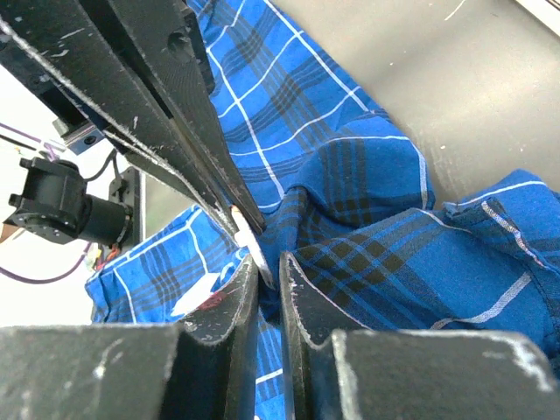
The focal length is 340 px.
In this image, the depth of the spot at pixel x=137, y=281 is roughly 16.9 inches.
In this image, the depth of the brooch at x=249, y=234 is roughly 5.4 inches.
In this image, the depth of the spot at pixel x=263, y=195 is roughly 13.7 inches.
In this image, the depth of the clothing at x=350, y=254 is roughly 5.9 inches.
